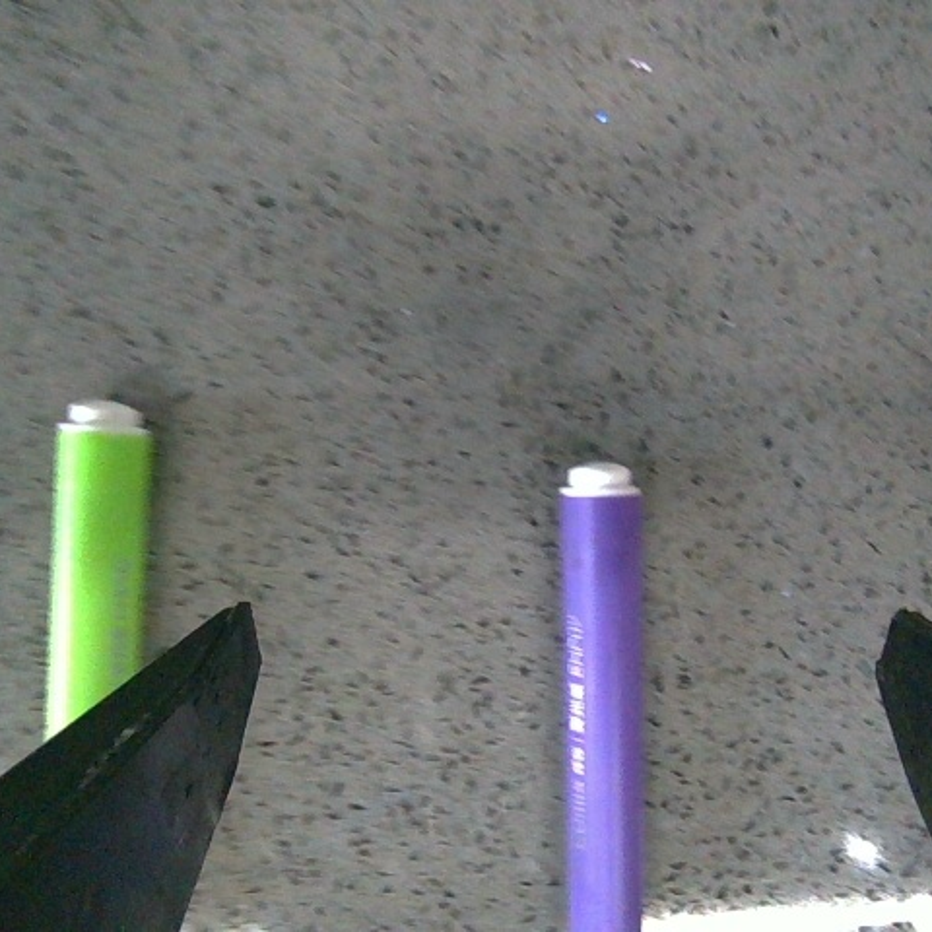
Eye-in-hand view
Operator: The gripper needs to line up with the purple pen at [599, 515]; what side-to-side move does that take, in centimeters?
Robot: About 1.1 cm to the right.
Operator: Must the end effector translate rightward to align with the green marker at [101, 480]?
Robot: No.
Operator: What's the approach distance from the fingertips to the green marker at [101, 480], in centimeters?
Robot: 4.8 cm from the fingertips.
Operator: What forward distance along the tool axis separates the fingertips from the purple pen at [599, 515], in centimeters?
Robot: I'd say 4.7 cm.
